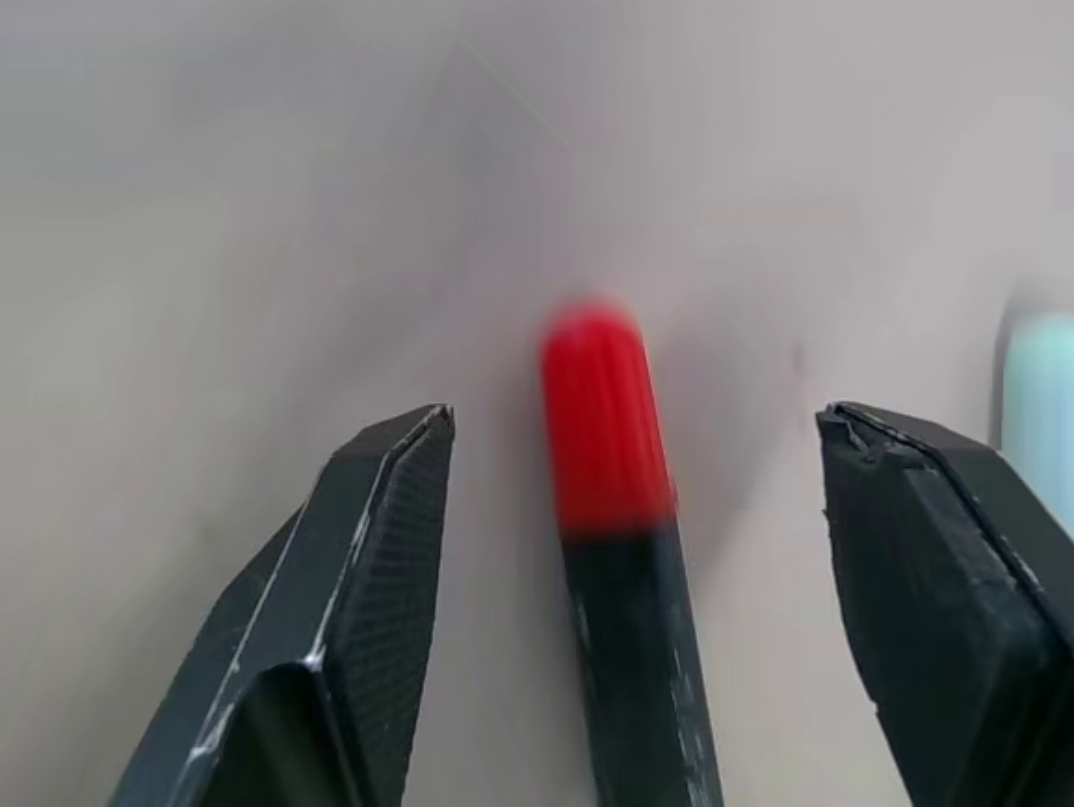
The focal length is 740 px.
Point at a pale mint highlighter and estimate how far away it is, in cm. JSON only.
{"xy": [1073, 434], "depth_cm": 15.6}
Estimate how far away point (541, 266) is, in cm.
12.2
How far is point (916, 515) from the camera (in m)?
0.07
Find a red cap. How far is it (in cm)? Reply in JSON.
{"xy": [597, 419], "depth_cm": 11.3}
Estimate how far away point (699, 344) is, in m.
0.13
